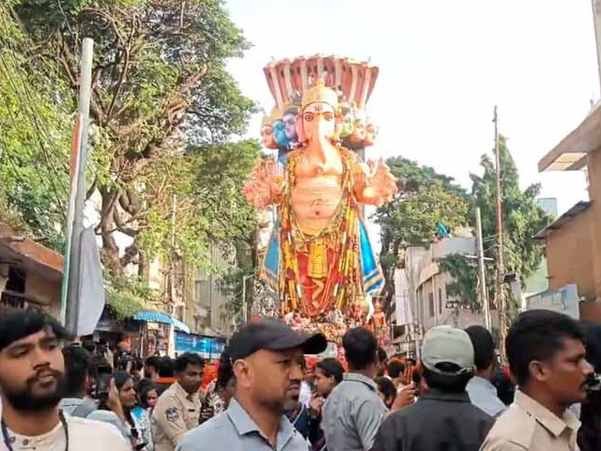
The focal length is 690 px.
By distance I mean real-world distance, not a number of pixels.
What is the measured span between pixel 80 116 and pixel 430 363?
5.57 m

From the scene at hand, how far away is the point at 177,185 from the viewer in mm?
21198

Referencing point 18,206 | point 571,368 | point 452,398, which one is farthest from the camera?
point 18,206

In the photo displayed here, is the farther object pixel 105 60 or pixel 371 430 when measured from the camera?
pixel 105 60

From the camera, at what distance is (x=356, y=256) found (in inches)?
809

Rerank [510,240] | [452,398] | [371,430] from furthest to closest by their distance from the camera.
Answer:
[510,240] → [371,430] → [452,398]

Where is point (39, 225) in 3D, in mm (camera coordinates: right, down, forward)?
(-5376, 10, 14304)

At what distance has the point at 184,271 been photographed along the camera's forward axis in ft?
105

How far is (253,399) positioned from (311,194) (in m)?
18.3

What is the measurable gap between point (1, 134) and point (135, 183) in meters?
8.55

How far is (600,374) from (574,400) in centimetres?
117

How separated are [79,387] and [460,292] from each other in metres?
25.7

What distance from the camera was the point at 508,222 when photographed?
27774 millimetres

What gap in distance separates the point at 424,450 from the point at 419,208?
32974mm

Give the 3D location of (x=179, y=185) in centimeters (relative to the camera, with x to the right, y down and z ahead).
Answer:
(-371, -123, 2131)

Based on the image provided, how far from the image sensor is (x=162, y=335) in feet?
82.4

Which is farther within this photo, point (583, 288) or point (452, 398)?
point (583, 288)

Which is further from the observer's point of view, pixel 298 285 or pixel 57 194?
pixel 298 285

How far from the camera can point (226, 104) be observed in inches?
905

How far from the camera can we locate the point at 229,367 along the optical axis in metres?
4.24

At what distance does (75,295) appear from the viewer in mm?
6619

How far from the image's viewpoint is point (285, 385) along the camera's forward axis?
238cm

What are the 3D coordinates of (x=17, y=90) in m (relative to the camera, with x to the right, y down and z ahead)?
(-4.90, -2.33, 12.01)
